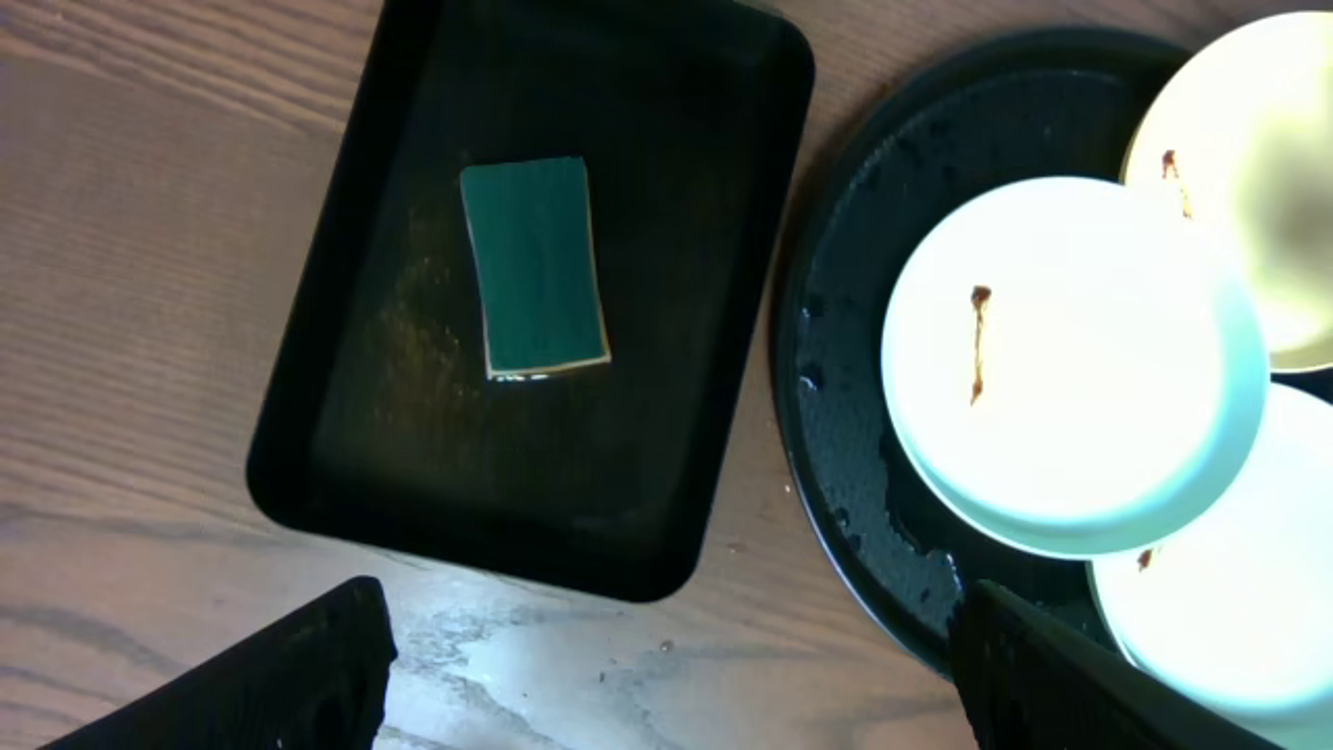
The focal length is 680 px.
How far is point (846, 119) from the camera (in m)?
0.353
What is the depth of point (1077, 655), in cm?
7.1
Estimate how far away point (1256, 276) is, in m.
0.377
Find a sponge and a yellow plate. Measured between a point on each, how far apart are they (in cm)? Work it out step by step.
Sponge: pixel (525, 198), depth ≈ 29.1 cm
Yellow plate: pixel (1229, 157), depth ≈ 37.3 cm
Difference across the image ≈ 37.7 cm
Depth difference = 37.3 - 29.1 = 8.2 cm
Total distance = sqrt(difference across the image^2 + depth difference^2) = sqrt(37.7^2 + 8.2^2) = 38.6 cm
